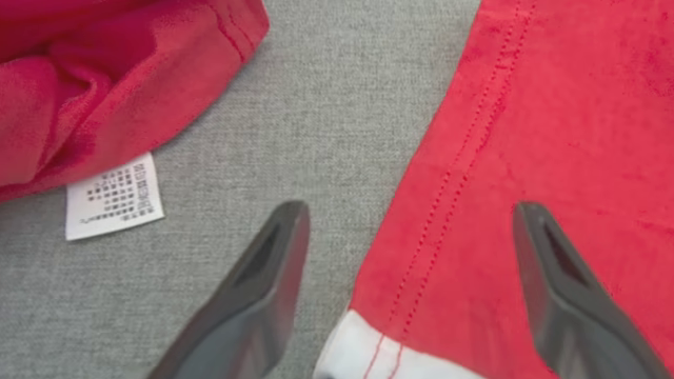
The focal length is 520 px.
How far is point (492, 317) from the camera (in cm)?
13.5
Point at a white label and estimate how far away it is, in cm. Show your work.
Position in the image: (112, 199)
Opposite edges: (67, 211), (157, 185)
Apparent size = √((157 - 67)² + (211 - 185)²) = 94 px
Actual size ≈ 2.6 cm
Depth = focal length · actual size / apparent size = 520 · 2.6 / 94 = 14.4 cm
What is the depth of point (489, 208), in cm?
15.1
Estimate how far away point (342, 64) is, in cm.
18.4
